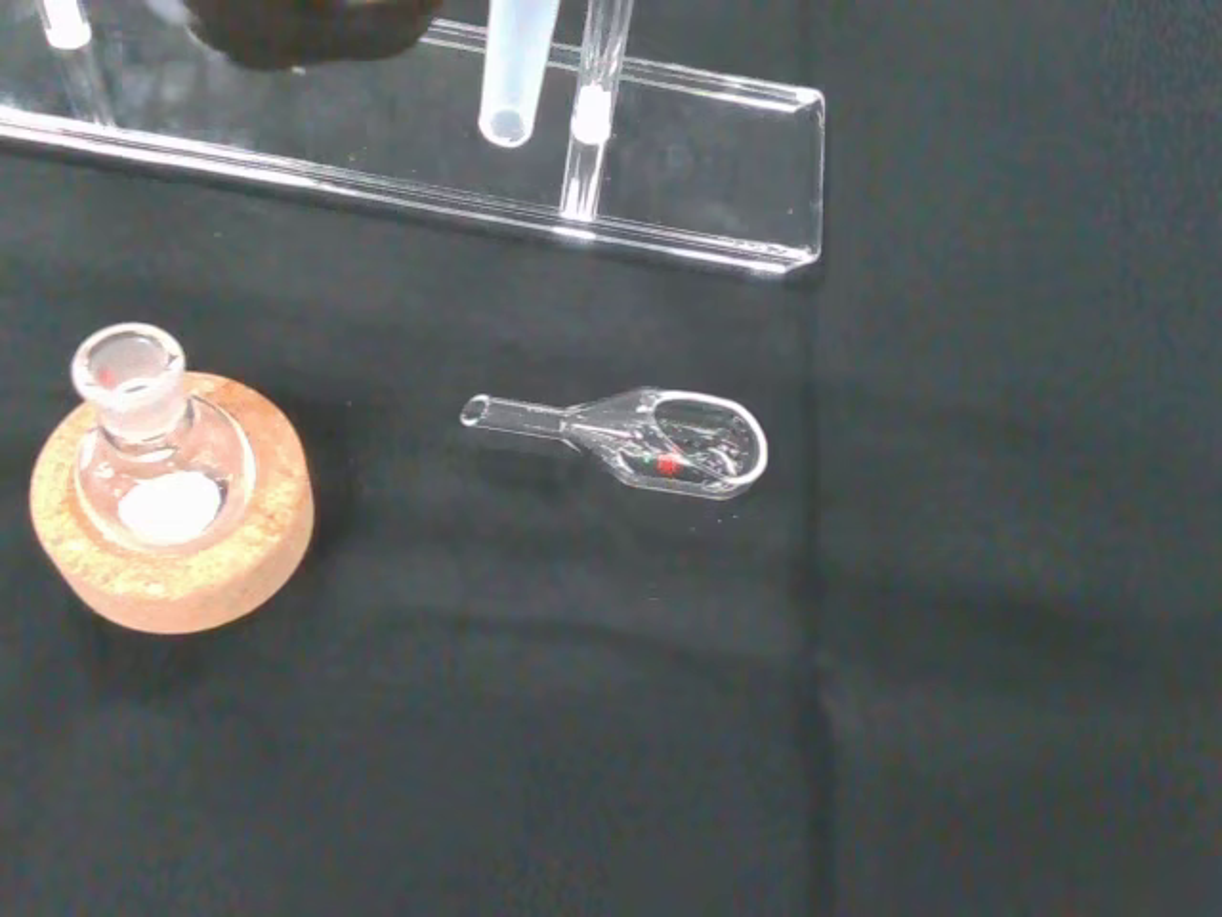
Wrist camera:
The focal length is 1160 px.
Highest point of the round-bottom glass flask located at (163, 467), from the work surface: 9 cm
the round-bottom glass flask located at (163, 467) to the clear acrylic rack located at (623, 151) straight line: 24 cm
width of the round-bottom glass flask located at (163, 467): 5 cm
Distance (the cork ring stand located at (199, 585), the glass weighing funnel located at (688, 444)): 17 cm
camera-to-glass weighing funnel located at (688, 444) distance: 41 cm
